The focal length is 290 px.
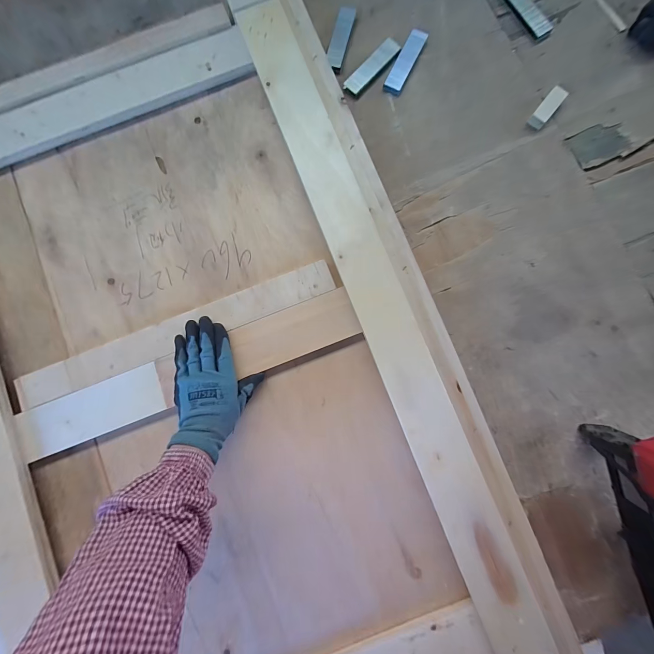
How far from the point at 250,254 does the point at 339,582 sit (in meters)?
0.477

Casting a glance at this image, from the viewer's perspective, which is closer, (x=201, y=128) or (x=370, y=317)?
(x=370, y=317)

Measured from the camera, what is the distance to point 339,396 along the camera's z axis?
0.412 m

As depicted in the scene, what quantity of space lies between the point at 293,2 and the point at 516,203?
0.454 metres

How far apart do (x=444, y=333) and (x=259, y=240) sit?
11.79 inches

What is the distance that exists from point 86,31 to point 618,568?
1174mm

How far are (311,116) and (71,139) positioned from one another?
37.9 centimetres

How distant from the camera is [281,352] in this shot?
0.405 m

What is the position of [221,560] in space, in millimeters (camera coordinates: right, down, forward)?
(-143, 316, 390)

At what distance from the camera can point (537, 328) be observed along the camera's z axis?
0.424 meters

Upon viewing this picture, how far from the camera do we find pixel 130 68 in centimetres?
44.8

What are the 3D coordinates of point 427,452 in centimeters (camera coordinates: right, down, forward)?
(12.9, 16.2, 37.1)

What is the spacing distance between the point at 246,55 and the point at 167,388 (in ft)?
1.668

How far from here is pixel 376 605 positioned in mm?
386

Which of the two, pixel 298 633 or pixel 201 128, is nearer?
pixel 298 633

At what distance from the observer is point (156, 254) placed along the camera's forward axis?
1.430 ft

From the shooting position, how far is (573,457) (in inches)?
16.12

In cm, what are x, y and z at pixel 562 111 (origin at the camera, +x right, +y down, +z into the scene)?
(36.5, -33.4, 44.7)

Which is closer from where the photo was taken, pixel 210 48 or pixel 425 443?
pixel 425 443

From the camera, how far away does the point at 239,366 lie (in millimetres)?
395

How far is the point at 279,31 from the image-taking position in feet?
1.412
